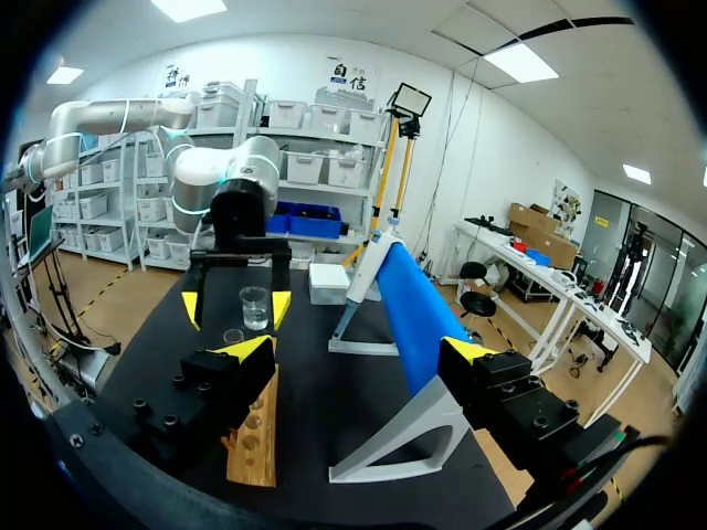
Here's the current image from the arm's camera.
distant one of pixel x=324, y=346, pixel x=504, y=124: pixel x=504, y=124
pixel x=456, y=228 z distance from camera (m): 2.4
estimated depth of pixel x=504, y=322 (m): 2.0
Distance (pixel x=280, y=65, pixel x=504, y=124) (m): 2.8
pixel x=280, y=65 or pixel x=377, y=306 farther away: pixel x=280, y=65
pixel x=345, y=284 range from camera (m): 0.6
